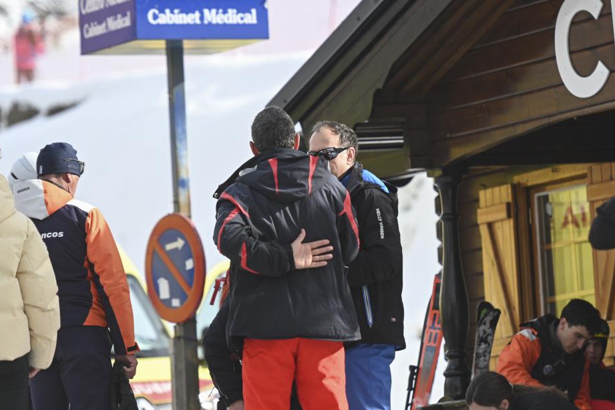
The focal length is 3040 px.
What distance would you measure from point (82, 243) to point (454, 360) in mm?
7336

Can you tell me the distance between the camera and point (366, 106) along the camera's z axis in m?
20.5

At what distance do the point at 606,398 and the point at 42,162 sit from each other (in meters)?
4.40

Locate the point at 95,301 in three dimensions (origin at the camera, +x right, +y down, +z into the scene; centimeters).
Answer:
(-104, 47, 1500)

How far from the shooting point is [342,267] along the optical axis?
1372 cm

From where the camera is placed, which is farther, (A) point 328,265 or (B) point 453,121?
(B) point 453,121

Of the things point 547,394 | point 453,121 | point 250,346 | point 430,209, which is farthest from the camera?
point 430,209

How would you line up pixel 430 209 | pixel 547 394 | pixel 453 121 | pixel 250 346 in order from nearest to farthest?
pixel 250 346, pixel 547 394, pixel 453 121, pixel 430 209

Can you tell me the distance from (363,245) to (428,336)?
29.4 feet

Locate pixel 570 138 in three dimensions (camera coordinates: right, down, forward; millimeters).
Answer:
(1840, -467, 21266)

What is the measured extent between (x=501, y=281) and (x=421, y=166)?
2.96 meters

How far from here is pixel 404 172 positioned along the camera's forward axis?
21.8 meters

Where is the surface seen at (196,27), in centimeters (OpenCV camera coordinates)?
(-87, -139, 2383)

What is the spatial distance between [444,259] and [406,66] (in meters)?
2.32

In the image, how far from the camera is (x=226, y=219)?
13.3 metres

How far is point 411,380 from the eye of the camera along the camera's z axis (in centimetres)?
2330

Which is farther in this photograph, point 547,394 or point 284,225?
point 547,394

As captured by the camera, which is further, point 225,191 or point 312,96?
point 312,96

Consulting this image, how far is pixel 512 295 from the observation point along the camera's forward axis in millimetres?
23688

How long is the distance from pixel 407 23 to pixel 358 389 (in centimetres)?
600

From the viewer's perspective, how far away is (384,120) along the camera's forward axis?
2101cm

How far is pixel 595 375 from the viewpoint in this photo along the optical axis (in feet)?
59.5

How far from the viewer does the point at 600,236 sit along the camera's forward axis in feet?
36.3
